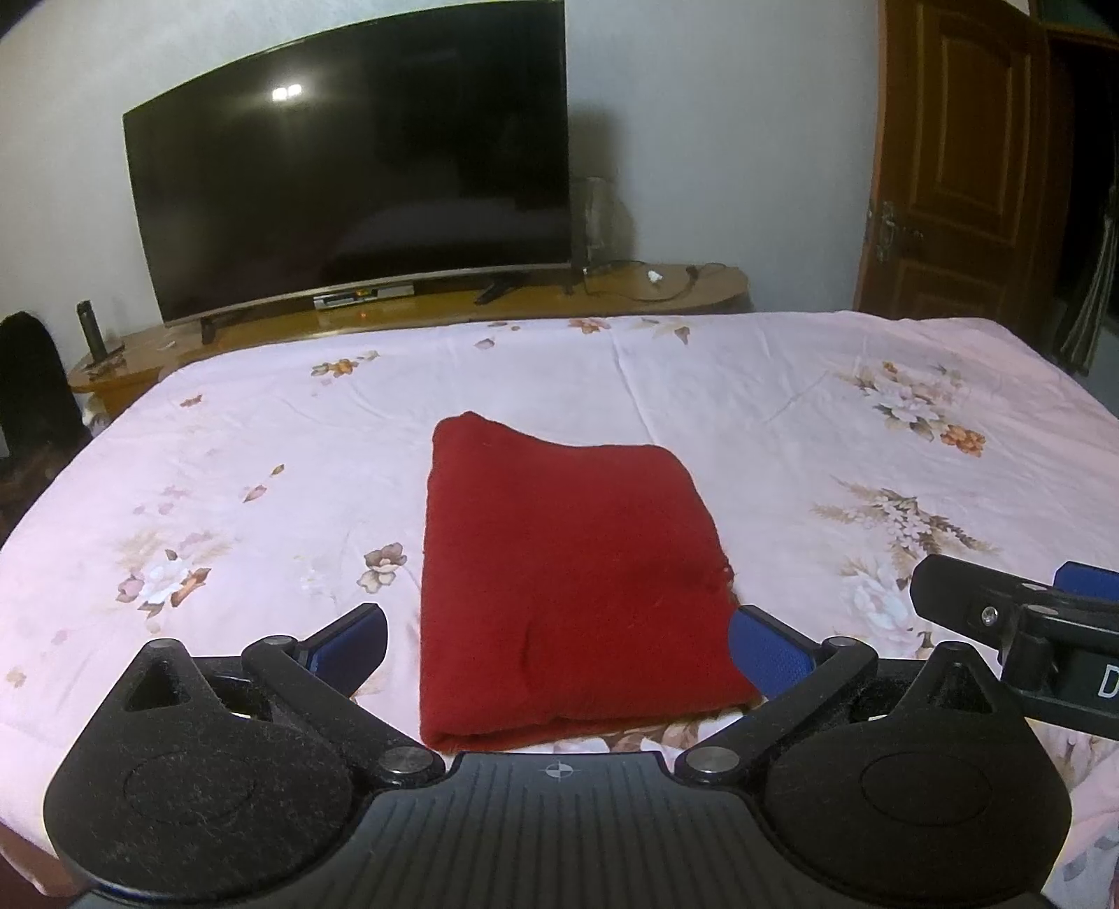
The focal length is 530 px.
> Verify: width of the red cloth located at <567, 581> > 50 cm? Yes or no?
No
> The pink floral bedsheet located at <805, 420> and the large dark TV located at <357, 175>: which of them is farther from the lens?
The large dark TV
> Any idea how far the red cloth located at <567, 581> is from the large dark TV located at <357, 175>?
About 111.9 cm
